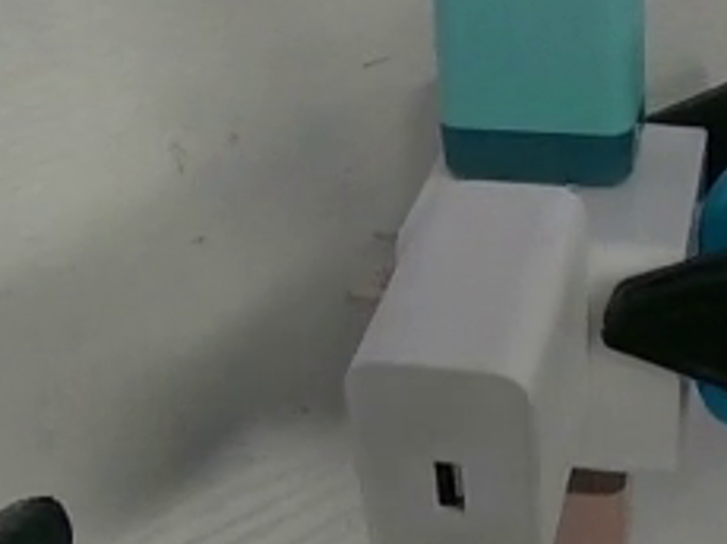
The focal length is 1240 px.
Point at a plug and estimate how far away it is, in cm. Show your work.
Location: (538, 26)
Edges: (437, 63), (643, 63)
Size in pixels = 643 − 437 = 206 px
Actual size ≈ 4.1 cm
Depth = focal length × actual size ÷ size in pixels = 1240 × 4.1 ÷ 206 = 24.7 cm
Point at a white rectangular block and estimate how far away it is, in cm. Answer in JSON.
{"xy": [469, 365], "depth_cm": 19.6}
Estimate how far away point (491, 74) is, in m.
0.248
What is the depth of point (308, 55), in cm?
31.5
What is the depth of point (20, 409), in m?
0.265
